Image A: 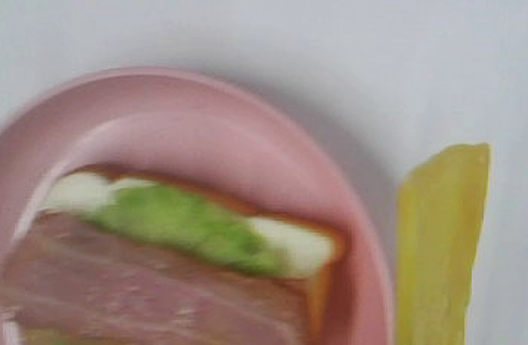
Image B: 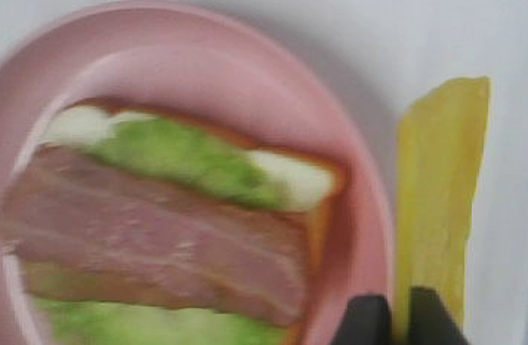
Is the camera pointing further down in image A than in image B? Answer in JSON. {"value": "no"}
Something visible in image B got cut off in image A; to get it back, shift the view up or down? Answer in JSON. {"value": "down"}
